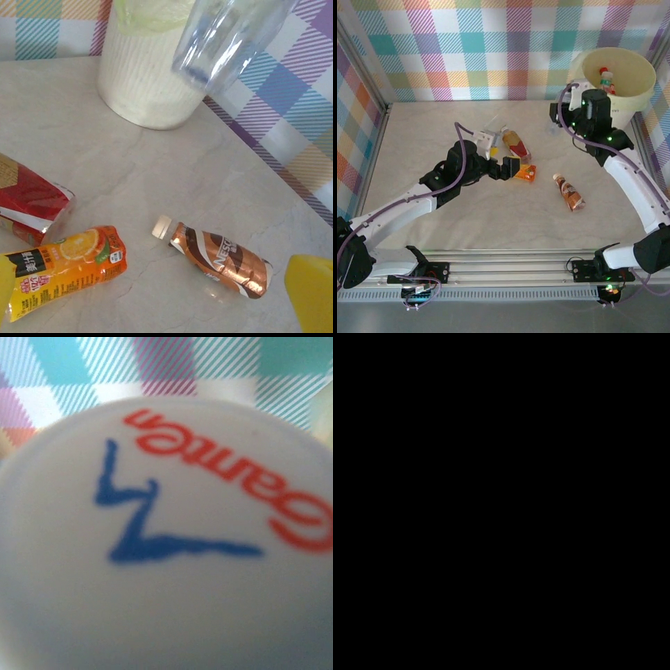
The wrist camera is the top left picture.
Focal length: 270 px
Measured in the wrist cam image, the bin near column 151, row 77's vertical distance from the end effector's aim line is 8 millimetres up.
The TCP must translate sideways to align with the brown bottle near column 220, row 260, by 94 millimetres right.
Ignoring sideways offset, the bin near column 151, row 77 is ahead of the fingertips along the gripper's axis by 406 millimetres.
